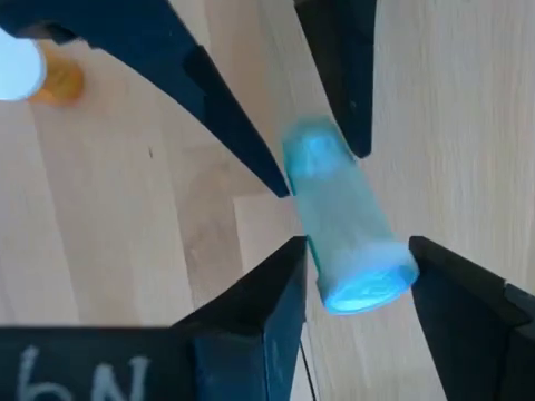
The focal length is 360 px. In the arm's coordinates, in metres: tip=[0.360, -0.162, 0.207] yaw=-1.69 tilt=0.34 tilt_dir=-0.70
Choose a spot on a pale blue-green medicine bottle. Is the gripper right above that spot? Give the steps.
Pale blue-green medicine bottle: pixel (368, 271)
Going straight down, the gripper lands at: (352, 261)
Offset right in the image ≈ -0.001 m
Offset up in the image ≈ 0.002 m
Image right, in the arm's axes = (cos(yaw), sin(yaw)) = (cos(-1.69), sin(-1.69)) = (-0.119, -0.993)
Image up, in the arm's axes = (-sin(yaw), cos(yaw)) = (0.993, -0.119)
Move = offset right × image right + offset up × image up = -0.001 × (-0.119, -0.993) + 0.002 × (0.993, -0.119) = (0.002, 0.001) m
Target = tip + move = (0.360, -0.162) + (0.002, 0.001) = (0.362, -0.161) m
Distance to move = √(0.002² + 0.001²) = 0.002 m
Lined up (within 0.02 m)? 0.002 < 0.02, so yes
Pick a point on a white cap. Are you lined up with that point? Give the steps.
White cap: pixel (3, 59)
Going straight down, the gripper lands at: (352, 261)
Offset right in the image ≈ -0.173 m
Offset up in the image ≈ 0.093 m
Image right, in the arm's axes = (cos(yaw), sin(yaw)) = (cos(-1.69), sin(-1.69)) = (-0.119, -0.993)
Image up, in the arm's axes = (-sin(yaw), cos(yaw)) = (0.993, -0.119)
Move = offset right × image right + offset up × image up = -0.173 × (-0.119, -0.993) + 0.093 × (0.993, -0.119) = (0.113, 0.161) m
Target = tip + move = (0.360, -0.162) + (0.113, 0.161) = (0.473, -0.001) m
Distance to move = √(0.113² + 0.161²) = 0.197 m
Lined up (within 0.02 m)? 0.197 ≥ 0.02, so no
